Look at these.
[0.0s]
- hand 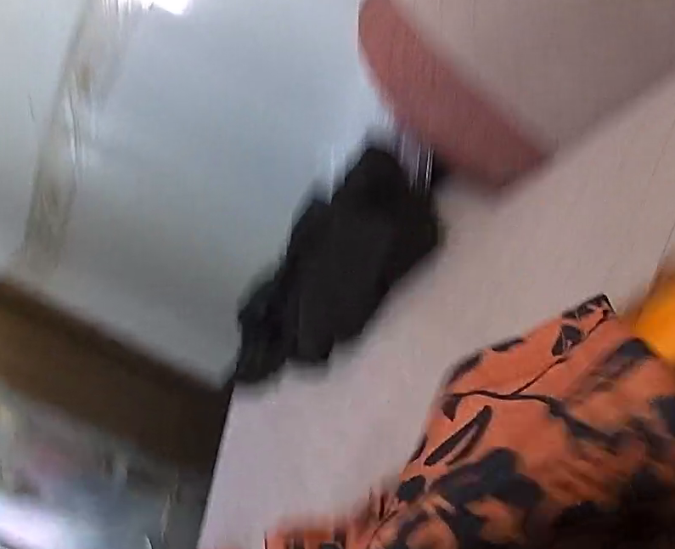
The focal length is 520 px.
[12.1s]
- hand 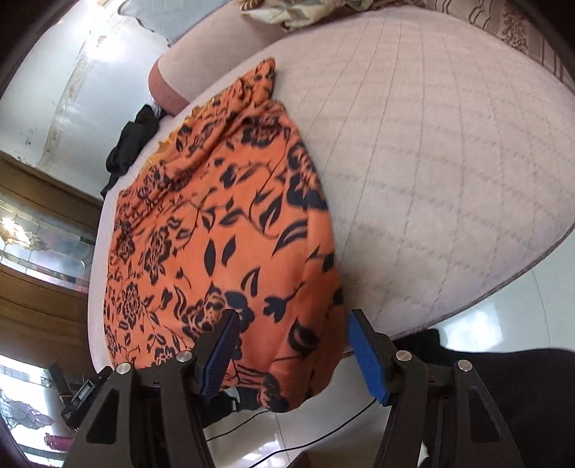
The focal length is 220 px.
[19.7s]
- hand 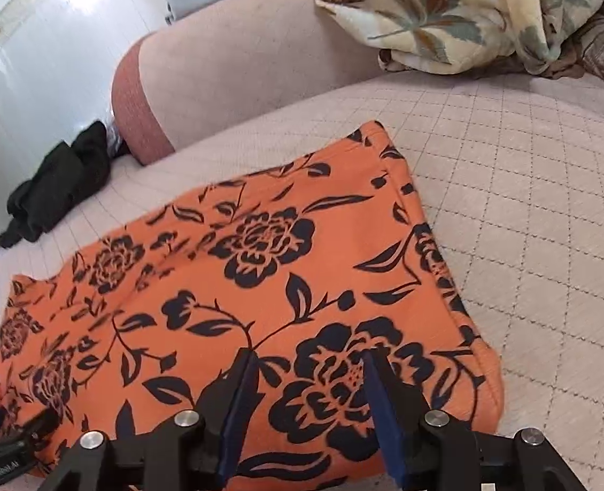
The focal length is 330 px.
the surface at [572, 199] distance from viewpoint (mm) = 186
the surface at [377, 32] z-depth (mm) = 361
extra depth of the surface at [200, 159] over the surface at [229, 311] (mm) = 244
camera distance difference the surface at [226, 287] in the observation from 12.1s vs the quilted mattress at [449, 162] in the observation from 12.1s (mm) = 53
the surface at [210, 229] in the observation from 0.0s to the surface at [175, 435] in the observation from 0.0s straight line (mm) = 460
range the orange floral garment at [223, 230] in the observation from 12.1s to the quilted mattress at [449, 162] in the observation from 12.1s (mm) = 191
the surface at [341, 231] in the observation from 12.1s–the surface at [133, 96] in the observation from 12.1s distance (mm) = 1116
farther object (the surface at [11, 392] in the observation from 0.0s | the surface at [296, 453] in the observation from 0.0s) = surface at [11, 392] in the observation from 0.0s
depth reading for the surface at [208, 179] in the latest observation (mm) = 375
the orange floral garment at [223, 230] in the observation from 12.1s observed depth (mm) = 191
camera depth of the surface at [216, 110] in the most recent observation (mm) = 492
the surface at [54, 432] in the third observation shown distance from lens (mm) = 158
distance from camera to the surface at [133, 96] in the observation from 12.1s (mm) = 616
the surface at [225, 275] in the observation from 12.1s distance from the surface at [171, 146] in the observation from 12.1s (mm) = 283
